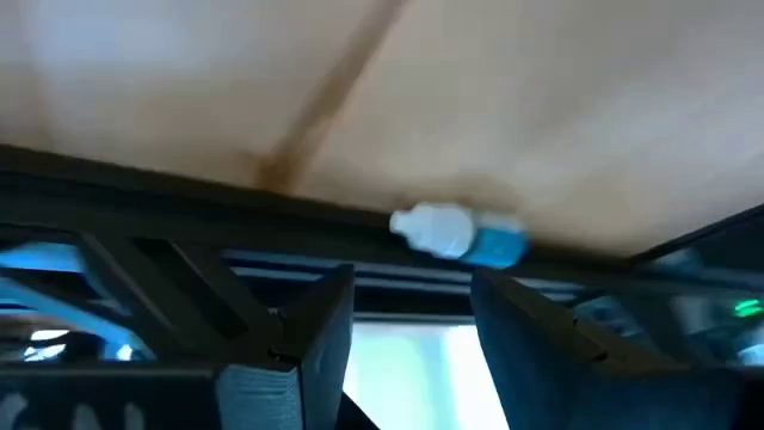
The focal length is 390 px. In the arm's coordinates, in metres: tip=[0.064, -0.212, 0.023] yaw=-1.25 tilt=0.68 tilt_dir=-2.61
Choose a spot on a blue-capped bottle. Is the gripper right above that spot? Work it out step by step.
Blue-capped bottle: at (460, 233)
Going straight down, the gripper lands at: (397, 188)
Offset right in the image ≈ 0.021 m
Offset up in the image ≈ -0.017 m
Image right, in the arm's axes = (cos(yaw), sin(yaw)) = (cos(-1.25), sin(-1.25)) = (0.315, -0.949)
Image up, in the arm's axes = (-sin(yaw), cos(yaw)) = (0.949, 0.315)
Move = offset right × image right + offset up × image up = 0.021 × (0.315, -0.949) + (-0.017) × (0.949, 0.315) = (-0.010, -0.025) m
Goal = tip + move = (0.064, -0.212) + (-0.010, -0.025) = (0.054, -0.237) m
Length of the move = √((-0.010)² + (-0.025)²) = 0.027 m
Lined up (within 0.02 m)? 0.027 ≥ 0.02, so no
